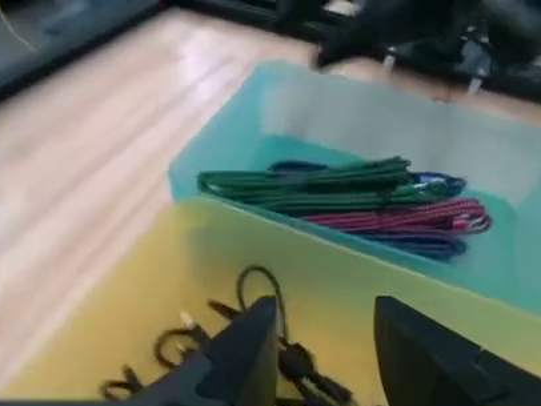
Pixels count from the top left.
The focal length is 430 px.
In this image, is the yellow bin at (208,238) less than 3 in from the tips of the fingers? True or false?
Answer: False.
